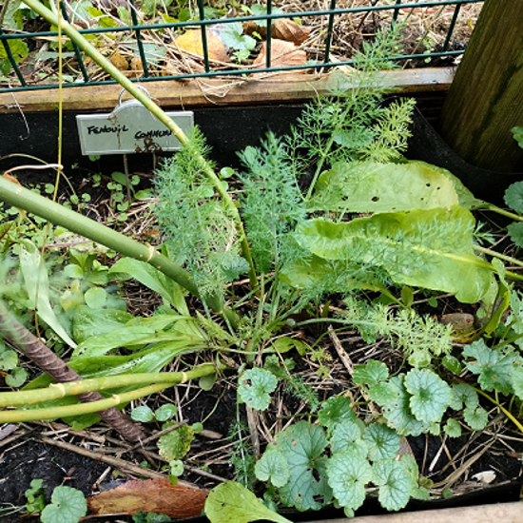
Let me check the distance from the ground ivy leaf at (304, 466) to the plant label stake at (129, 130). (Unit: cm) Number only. 32.2
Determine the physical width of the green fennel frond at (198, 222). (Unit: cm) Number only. 5.0
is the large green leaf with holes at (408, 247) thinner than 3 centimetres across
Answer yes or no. no
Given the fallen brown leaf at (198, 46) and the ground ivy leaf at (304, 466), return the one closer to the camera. ground ivy leaf
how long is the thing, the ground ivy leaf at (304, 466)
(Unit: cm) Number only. 6.3
